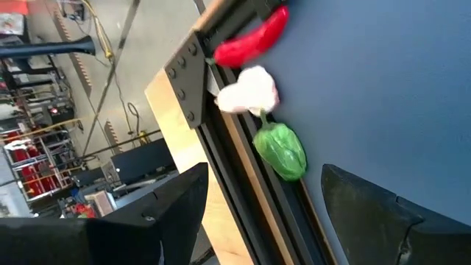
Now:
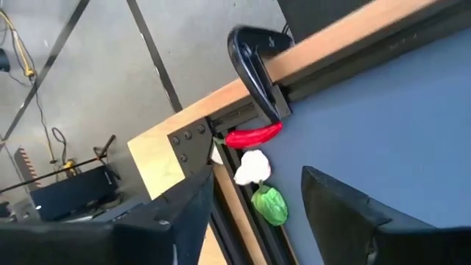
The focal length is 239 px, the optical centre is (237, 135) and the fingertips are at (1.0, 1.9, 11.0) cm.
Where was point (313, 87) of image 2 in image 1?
out of view
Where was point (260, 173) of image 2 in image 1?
[260, 97]
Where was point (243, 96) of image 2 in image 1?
out of view
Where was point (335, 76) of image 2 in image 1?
out of view
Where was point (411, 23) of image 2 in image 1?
out of view
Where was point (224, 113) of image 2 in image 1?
[216, 21]
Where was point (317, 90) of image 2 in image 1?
out of view
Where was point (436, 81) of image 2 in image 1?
out of view
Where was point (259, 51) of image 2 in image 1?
out of view
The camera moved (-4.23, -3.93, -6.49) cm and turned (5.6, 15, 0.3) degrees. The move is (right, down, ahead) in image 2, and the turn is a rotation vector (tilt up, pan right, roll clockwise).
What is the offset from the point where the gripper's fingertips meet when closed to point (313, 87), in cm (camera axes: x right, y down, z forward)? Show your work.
Same point in image 1: out of view, so can't triangulate
Depth by eye ≈ 17.1 cm
Right of the camera = (x − centre x) × depth ÷ focal length = (313 − 237) × 17.1 ÷ 239 = 5.4 cm
Down from the camera = (y − centre y) × depth ÷ focal length = (87 − 135) × 17.1 ÷ 239 = -3.4 cm
From the fingertips = (right, down, depth) − fingertips = (5.4, -3.4, 17.1) − (1.0, 1.9, 11.0) = (4.4, -5.3, 6.1) cm
Between the fingers? no
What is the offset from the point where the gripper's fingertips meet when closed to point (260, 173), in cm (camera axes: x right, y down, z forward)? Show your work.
Same point in image 1: (260, 97)
Lens distortion: small
Without the rotation = (260, 97) rotated by (-5.6, -15, -0.3) degrees = (197, 121)
Shift in x = 197 − 260 = -63 px
Pixels from centre = 197 − 237 = -40 px
Depth = (focal length × move right − pixels from centre × move ahead) ÷ shift = (239 × (-4.23) − (-40) × (-6.49)) ÷ (-63) = (-1010.97 − 259.6) ÷ (-63) = -1270.57 ÷ (-63) = 20.2 cm
Right of the camera = (x − centre x) × depth ÷ focal length = (260 − 237) × 20.2 ÷ 239 = 1.9 cm
Down from the camera = (y − centre y) × depth ÷ focal length = (173 − 135) × 20.2 ÷ 239 = 3.2 cm
From the fingertips = (right, down, depth) − fingertips = (1.9, 3.2, 20.2) − (1.0, 1.9, 11.0) = (0.9, 1.3, 9.2) cm
Between the fingers? no
